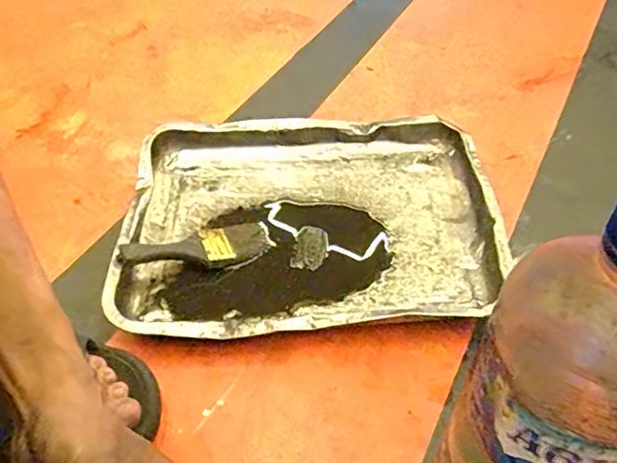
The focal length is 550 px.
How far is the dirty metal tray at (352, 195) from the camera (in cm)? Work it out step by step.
Edge pixels: (107, 265), (512, 260)
Physical span ≈ 44.1 cm
Span in pixels = √((512 - 107)² + (265 - 260)²) = 405 px
Distance from the camera = focal length · physical span / span in pixels = 550 · 44.1 / 405 = 59.9 cm
